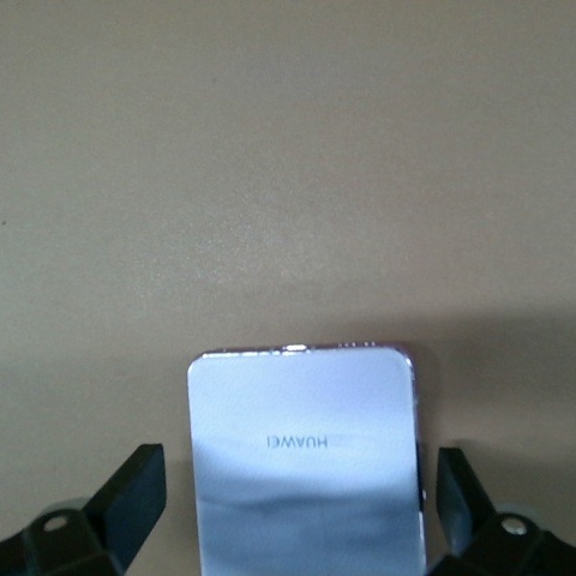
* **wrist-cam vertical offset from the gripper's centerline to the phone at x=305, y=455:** 10 millimeters up.
